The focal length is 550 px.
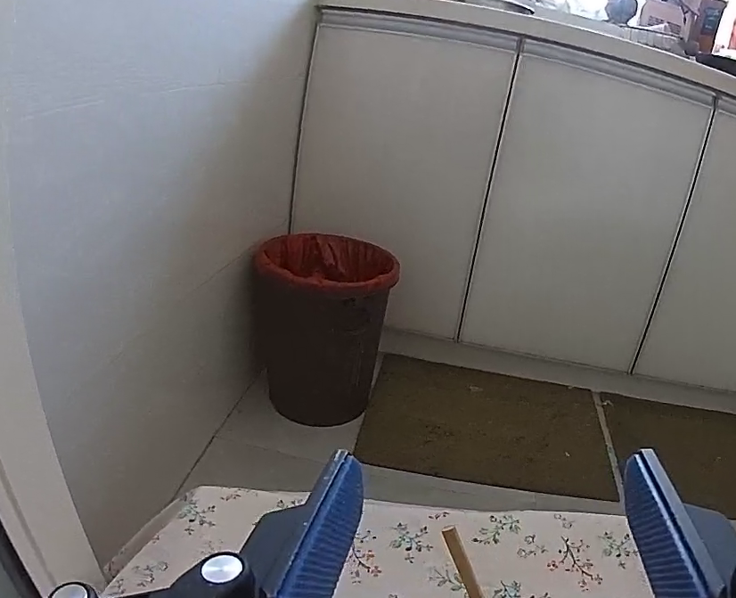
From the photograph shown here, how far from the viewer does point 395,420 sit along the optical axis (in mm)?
1067

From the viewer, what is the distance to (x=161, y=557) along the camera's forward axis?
0.427 m

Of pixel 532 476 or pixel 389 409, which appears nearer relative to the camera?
pixel 532 476

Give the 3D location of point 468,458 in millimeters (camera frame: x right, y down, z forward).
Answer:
(179, 295, 976)

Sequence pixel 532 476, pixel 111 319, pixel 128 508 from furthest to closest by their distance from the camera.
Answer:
pixel 532 476
pixel 128 508
pixel 111 319

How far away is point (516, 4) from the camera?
127.3 cm

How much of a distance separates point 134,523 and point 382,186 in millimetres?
771

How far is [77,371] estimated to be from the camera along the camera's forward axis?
55.3 centimetres

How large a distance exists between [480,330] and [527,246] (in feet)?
0.716

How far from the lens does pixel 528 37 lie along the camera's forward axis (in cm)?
91.8

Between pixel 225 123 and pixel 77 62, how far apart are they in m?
0.360

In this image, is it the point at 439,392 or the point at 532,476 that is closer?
the point at 532,476

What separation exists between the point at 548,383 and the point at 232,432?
28.38 inches

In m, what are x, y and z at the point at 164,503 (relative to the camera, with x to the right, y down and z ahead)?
(-0.336, 0.310, 0.787)

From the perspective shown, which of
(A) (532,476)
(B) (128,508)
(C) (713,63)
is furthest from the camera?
(C) (713,63)

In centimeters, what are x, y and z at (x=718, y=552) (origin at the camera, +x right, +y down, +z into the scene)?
(5.2, 4.0, 6.5)

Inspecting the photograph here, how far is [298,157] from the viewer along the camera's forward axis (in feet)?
3.672

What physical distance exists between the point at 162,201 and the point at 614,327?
0.931m

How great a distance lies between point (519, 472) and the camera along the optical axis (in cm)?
94.3

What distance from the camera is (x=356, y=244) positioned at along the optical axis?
1.104 metres

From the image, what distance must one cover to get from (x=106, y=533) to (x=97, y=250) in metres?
0.357

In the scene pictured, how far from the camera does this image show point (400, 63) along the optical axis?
995 millimetres
